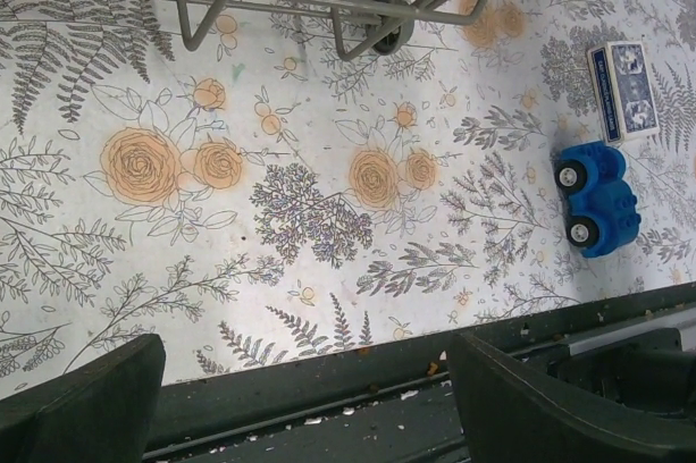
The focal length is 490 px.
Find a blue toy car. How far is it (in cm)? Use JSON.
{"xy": [588, 173], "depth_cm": 39.1}
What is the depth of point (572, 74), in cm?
43.6
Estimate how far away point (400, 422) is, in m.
0.321
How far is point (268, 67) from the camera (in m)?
0.288
